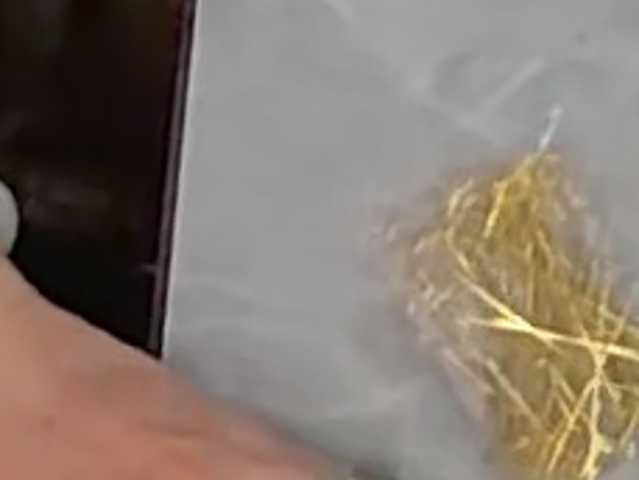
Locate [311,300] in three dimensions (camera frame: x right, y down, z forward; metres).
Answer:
(-0.002, 0.014, 0.375)

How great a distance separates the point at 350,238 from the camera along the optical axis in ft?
1.236

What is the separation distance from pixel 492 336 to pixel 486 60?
0.069 m

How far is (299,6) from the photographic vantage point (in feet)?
1.286

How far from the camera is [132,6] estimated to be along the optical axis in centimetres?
78.0

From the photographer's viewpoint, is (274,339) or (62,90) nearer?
(274,339)

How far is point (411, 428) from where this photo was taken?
370 mm

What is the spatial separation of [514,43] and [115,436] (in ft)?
0.483

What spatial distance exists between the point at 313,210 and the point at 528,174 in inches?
1.98

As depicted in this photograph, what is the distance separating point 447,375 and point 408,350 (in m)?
0.010

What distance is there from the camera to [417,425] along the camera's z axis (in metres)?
0.370

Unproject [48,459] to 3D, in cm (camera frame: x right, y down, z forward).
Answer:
(-5.1, 4.1, 30.6)

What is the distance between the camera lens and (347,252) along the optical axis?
376 millimetres

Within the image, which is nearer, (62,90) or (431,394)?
(431,394)

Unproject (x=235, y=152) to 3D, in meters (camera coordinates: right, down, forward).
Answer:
(-0.020, -0.020, 0.380)

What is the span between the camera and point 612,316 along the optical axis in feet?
1.217

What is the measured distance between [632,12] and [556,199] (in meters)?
0.056

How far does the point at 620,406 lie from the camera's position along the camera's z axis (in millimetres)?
363

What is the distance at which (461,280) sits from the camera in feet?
1.227
